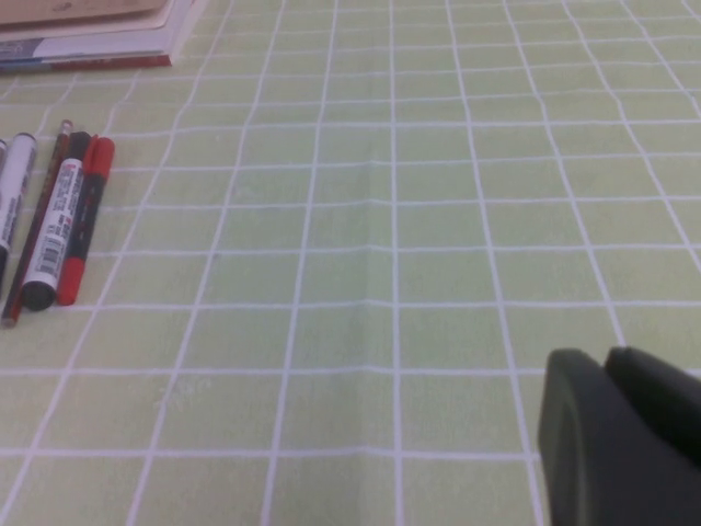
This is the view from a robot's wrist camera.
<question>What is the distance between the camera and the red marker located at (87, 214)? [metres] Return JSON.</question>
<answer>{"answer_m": 0.367}</answer>
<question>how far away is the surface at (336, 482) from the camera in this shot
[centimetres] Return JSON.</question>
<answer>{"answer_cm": 24.5}</answer>
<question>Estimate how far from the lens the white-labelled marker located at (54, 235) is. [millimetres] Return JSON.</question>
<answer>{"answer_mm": 343}</answer>
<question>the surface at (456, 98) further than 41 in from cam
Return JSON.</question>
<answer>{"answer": false}</answer>
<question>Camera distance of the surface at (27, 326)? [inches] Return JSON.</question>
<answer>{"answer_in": 12.4}</answer>
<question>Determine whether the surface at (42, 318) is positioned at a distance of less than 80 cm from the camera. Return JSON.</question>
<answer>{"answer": true}</answer>
